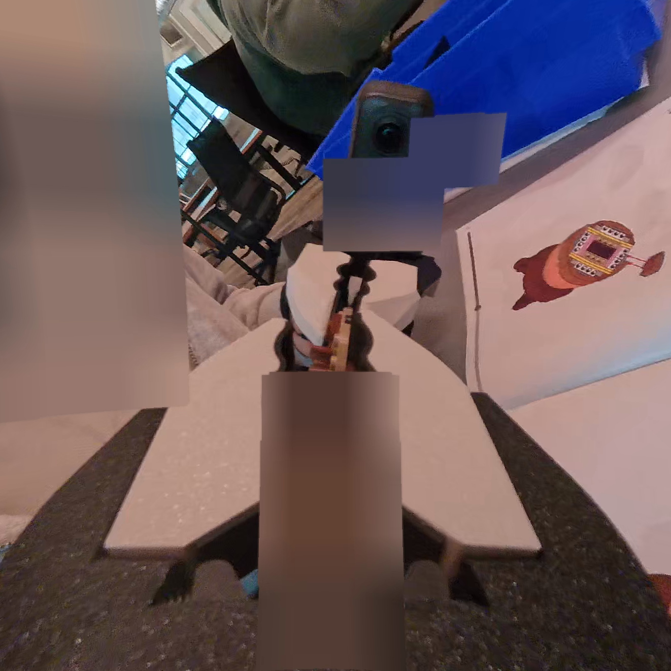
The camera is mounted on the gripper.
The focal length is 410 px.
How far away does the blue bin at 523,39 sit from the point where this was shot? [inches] Roughly 11.6 inches from the viewpoint.
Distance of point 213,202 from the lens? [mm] The camera is 2916 millimetres from point 213,202.
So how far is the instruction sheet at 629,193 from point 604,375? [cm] ~13.1 centimetres
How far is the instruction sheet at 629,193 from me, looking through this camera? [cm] It's roughly 25.8 centimetres from the lens.
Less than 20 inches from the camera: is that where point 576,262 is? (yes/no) yes
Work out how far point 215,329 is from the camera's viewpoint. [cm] Looks like 33.5 centimetres.
